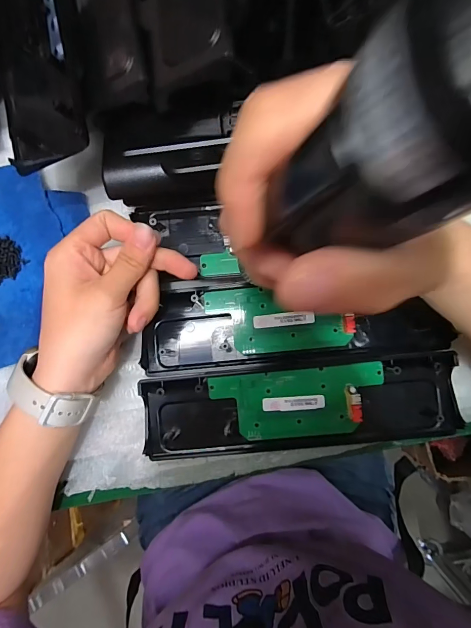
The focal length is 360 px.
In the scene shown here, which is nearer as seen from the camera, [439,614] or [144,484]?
[439,614]

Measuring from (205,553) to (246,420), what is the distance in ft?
0.610

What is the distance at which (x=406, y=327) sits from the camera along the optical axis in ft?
0.966

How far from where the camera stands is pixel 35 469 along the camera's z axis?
243 millimetres

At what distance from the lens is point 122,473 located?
0.978 feet

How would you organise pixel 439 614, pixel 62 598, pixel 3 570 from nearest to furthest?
pixel 439 614 < pixel 3 570 < pixel 62 598

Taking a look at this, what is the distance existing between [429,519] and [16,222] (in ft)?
3.958

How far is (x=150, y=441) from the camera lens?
28.7 cm

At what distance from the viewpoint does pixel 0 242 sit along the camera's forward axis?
31.1 centimetres

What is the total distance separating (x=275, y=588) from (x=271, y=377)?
0.527 ft

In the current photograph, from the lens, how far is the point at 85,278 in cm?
22.7

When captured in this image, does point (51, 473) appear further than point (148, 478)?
No

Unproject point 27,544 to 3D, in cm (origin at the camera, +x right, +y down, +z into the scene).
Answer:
(-16.0, 17.8, 26.9)

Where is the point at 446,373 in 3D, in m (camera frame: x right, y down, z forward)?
(0.168, 0.048, 0.284)

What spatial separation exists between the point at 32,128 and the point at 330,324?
26.3cm

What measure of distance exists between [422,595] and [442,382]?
14.7 centimetres

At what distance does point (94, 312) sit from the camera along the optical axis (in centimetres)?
22.0

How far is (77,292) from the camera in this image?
220 millimetres

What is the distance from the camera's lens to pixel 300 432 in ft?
0.932

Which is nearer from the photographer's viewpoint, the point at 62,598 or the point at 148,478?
the point at 148,478

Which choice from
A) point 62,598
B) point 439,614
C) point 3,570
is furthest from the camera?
point 62,598

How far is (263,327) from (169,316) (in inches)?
3.16

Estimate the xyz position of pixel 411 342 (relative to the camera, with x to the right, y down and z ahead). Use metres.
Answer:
(0.145, 0.024, 0.296)
